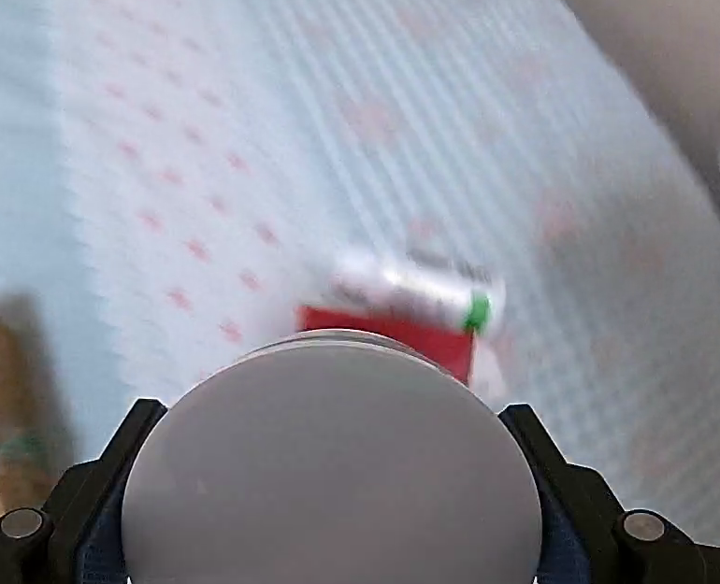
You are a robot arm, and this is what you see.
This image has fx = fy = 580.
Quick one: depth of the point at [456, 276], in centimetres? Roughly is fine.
Roughly 36 centimetres
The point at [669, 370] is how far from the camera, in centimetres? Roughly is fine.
Roughly 40 centimetres
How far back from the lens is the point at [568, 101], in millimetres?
Roughly 487 millimetres
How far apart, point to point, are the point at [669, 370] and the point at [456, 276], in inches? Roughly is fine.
Roughly 8 inches
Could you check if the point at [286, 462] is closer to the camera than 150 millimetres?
Yes
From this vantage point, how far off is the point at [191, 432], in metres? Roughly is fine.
Roughly 0.08 metres
